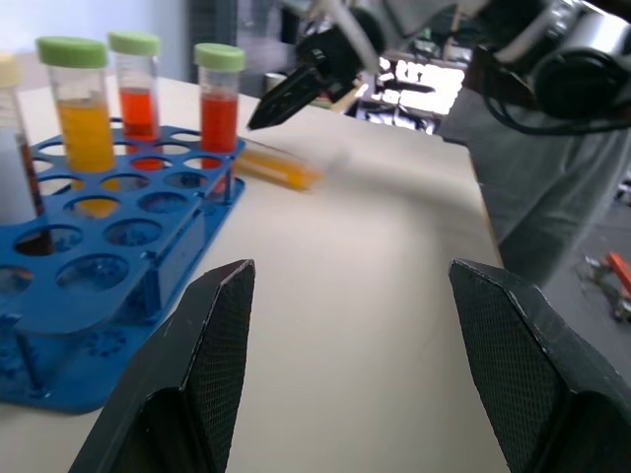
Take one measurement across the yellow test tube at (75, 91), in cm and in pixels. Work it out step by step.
Actual size ~ 8.0 cm
Edge pixels: (71, 37), (81, 171)
Apparent size = sqrt((81 - 71)**2 + (171 - 37)**2) = 134 px
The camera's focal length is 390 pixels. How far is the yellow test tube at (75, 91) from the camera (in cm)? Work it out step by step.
Distance from the camera = focal length * actual size / apparent size = 390 * 8.0 / 134 = 23.3 cm
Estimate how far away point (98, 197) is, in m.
0.232
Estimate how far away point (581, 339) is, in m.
0.066
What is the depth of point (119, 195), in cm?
23.5
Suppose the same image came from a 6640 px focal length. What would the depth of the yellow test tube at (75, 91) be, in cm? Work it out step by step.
Distance from the camera = focal length * actual size / apparent size = 6640 * 8.0 / 134 = 396.4 cm
